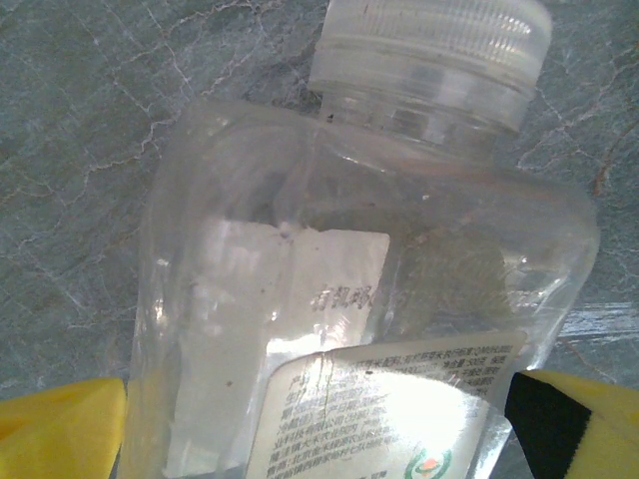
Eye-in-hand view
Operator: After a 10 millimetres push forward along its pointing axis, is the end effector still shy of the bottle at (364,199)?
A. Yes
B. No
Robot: A
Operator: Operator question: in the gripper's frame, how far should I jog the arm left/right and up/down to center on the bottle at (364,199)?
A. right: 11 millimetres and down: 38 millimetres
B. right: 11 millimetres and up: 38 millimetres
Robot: B
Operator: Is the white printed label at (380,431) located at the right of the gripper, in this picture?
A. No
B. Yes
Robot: B
